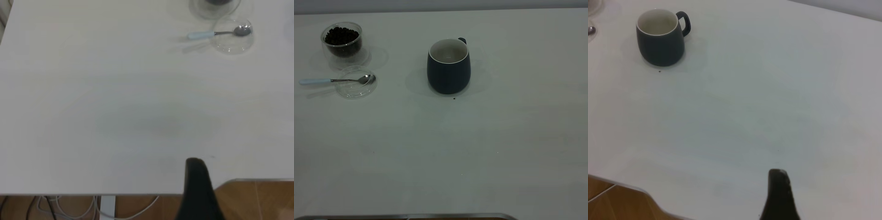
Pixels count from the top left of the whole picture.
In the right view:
- Do you know how wide the grey cup @ 660,38 is?
- Roughly 9.3 cm.
- Checking: how far is the grey cup @ 660,38 from my camera right now?
- Roughly 53.6 cm.
